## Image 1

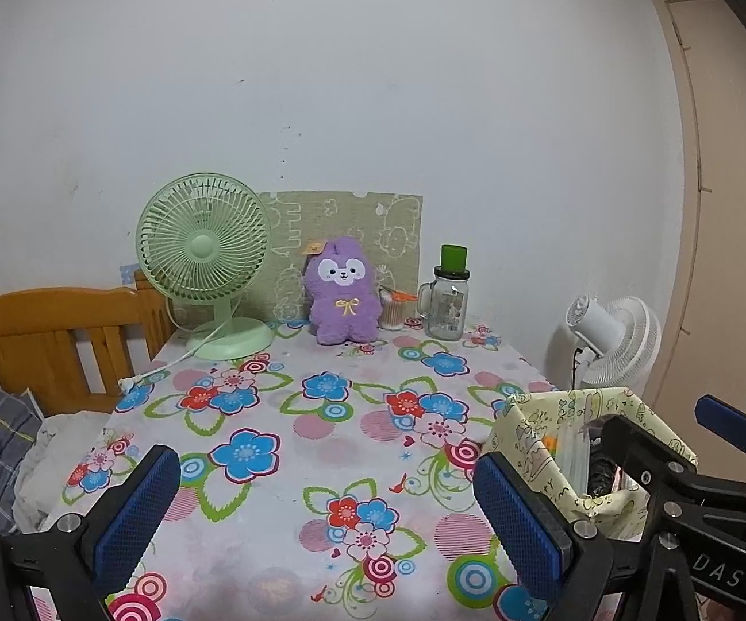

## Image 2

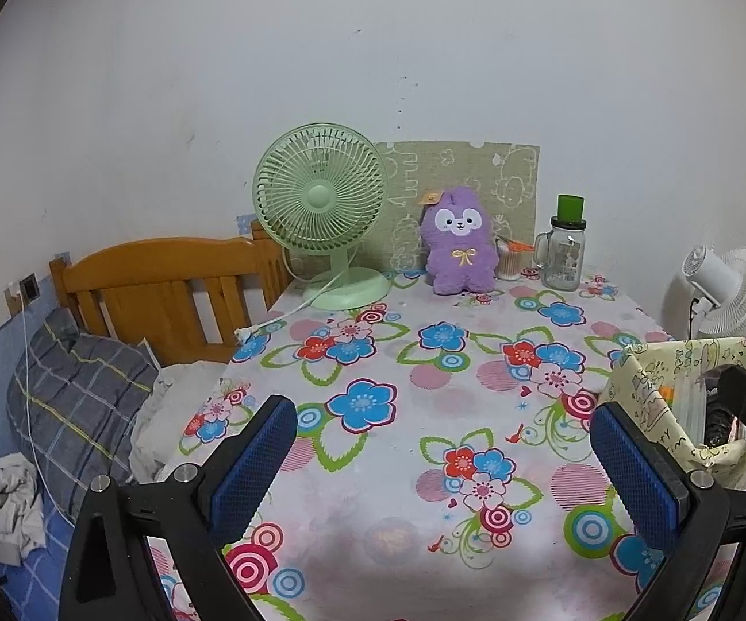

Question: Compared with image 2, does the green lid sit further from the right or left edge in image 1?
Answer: Right

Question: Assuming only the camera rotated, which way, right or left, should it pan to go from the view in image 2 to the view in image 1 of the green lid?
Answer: Right

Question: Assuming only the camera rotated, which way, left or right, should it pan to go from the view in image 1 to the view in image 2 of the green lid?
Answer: Left

